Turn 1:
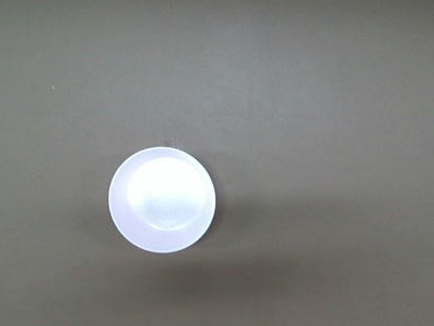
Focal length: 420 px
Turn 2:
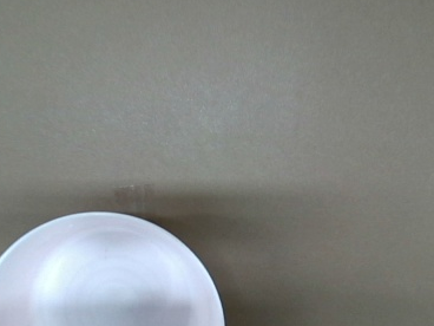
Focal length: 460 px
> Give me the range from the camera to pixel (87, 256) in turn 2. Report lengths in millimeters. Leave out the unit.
253
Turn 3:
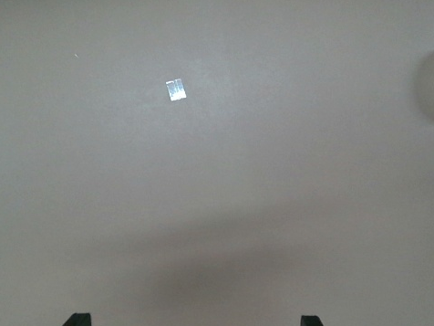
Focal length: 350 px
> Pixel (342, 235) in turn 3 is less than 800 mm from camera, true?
Yes.
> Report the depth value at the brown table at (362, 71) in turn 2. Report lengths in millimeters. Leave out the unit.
267
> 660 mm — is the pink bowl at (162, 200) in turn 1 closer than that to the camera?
Yes.
